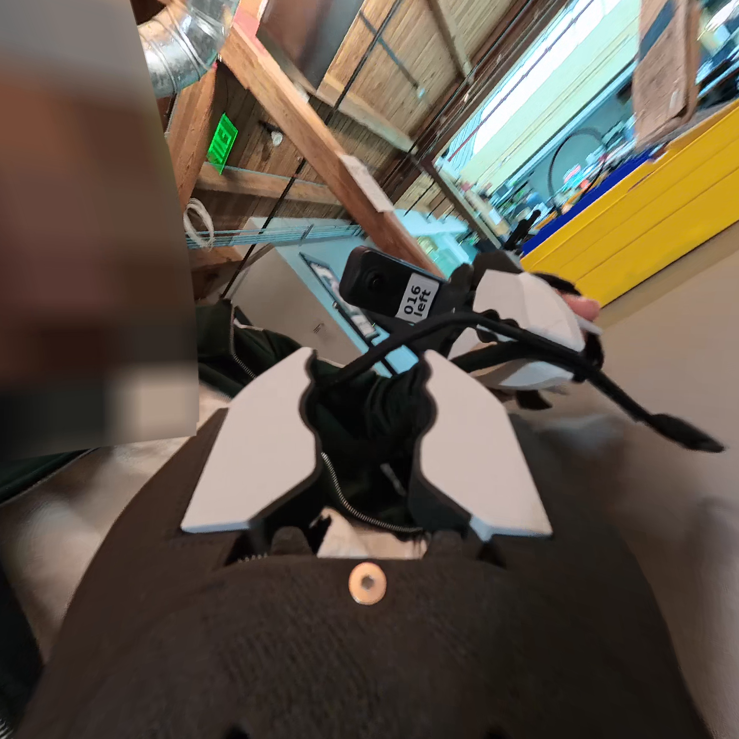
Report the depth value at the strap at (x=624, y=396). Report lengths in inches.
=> About 5.2 inches.
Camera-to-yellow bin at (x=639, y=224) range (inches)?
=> About 14.4 inches.
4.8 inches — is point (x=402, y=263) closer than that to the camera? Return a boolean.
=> False
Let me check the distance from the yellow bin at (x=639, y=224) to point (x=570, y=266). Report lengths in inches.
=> About 3.1 inches.
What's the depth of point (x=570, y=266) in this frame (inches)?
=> About 15.7 inches.
